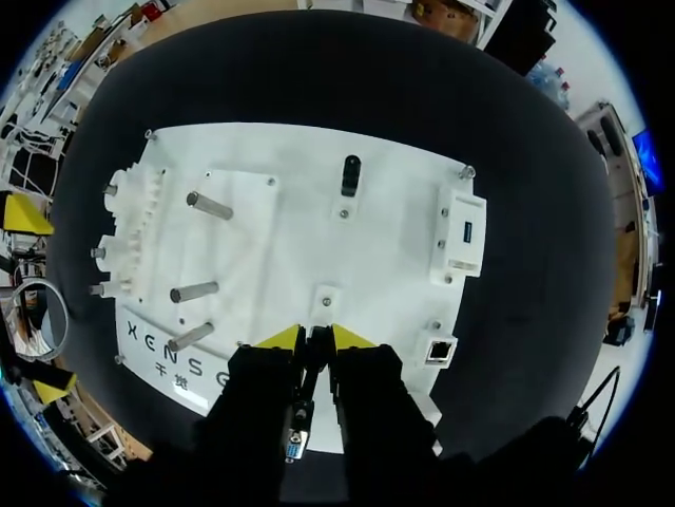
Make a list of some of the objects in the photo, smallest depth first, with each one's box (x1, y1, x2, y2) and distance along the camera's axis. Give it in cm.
1. black plastic part: [341, 155, 361, 198]; 9.2 cm
2. metal peg: [170, 281, 219, 303]; 9.4 cm
3. metal peg: [187, 191, 233, 221]; 9.6 cm
4. metal peg: [168, 322, 214, 352]; 11.3 cm
5. metal peg: [460, 165, 476, 180]; 12.5 cm

